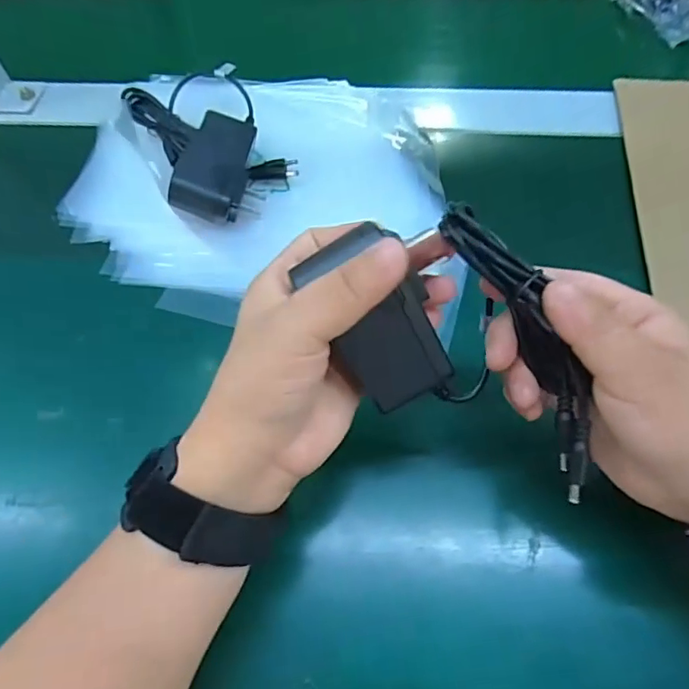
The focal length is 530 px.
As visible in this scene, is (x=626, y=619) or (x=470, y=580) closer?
(x=626, y=619)

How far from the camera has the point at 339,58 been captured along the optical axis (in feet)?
4.282

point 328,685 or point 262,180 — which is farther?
point 262,180

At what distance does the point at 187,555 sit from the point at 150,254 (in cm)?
23.5

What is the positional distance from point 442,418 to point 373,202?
159 millimetres

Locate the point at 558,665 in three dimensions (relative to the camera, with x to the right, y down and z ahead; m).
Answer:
(0.113, 0.170, 0.281)

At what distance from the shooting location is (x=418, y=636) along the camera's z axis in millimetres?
294

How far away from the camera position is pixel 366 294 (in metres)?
0.190

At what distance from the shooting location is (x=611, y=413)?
0.211m

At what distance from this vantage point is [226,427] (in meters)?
0.203

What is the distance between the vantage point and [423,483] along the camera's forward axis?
1.119 feet

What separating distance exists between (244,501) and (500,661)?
0.599ft

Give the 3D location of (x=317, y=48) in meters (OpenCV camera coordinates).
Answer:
(-0.064, -0.700, 1.257)

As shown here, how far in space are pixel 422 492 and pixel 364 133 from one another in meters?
0.265

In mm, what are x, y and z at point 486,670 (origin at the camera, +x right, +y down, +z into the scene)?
(77, 176, 286)

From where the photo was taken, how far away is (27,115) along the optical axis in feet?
1.462

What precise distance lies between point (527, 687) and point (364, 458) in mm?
149

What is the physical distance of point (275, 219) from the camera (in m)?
0.371

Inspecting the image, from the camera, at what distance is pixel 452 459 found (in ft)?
1.114

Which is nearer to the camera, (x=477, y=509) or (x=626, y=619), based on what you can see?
(x=626, y=619)

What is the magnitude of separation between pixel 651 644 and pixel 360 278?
0.247 meters

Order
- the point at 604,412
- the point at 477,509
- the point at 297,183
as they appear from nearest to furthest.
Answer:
the point at 604,412 → the point at 477,509 → the point at 297,183

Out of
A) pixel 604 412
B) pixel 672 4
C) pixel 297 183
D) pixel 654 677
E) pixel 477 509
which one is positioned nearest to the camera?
pixel 604 412
